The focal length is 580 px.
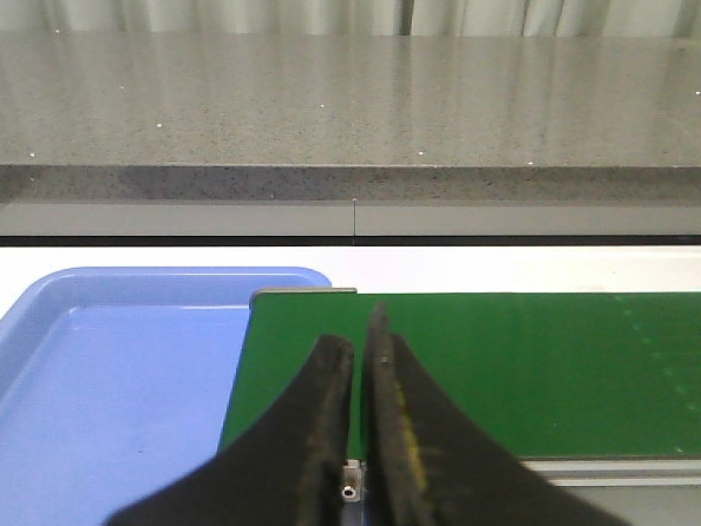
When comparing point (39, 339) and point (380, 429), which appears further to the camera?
point (39, 339)

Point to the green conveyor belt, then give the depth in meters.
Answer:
(515, 372), 0.364 meters

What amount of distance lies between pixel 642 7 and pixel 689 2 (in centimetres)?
9.7

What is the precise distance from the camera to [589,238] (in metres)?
0.624

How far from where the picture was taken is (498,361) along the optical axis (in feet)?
1.220

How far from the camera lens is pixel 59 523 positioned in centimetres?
35.1

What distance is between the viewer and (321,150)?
0.608m

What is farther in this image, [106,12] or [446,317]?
[106,12]

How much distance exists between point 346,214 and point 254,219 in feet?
0.320

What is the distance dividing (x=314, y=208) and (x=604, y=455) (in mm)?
374

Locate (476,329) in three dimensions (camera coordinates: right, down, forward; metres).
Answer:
(0.086, 0.046, 0.399)

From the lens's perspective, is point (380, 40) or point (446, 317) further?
point (380, 40)

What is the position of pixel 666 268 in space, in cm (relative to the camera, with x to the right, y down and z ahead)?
(31.9, 0.5, 58.4)

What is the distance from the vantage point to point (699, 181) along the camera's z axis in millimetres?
579

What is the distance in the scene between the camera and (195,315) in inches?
20.35

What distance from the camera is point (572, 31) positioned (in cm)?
107.7

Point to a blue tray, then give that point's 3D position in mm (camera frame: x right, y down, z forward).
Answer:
(103, 383), at (-186, 91, 447)

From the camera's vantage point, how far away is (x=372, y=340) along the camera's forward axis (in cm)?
11.3

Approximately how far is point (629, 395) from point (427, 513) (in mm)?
332
